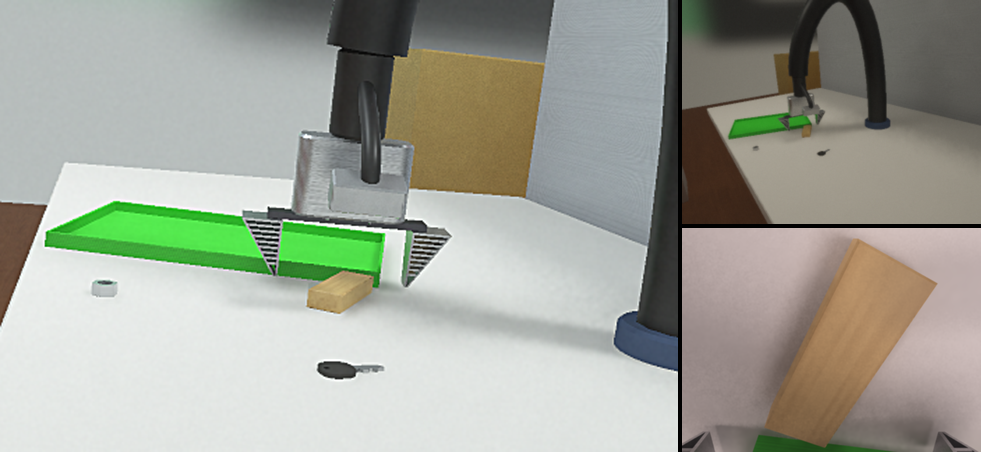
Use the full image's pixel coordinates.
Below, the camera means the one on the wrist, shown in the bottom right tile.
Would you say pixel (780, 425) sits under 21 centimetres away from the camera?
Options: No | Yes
Yes
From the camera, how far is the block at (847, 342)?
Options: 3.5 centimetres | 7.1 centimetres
7.1 centimetres
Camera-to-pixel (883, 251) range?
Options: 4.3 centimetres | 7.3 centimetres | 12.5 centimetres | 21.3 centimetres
7.3 centimetres
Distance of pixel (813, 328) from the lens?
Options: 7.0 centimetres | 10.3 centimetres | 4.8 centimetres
7.0 centimetres
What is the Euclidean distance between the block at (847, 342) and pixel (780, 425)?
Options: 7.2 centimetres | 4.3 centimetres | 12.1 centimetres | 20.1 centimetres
4.3 centimetres
